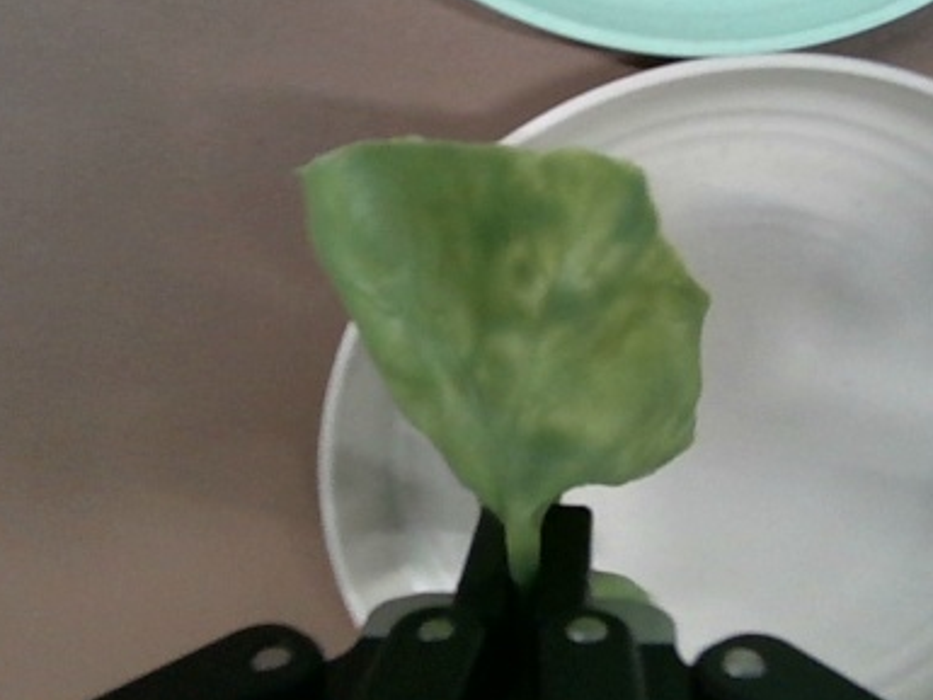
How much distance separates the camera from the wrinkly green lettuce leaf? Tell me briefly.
140 mm from the camera.
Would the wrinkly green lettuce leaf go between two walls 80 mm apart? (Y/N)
Y
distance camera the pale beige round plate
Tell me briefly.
232 mm, roughly.
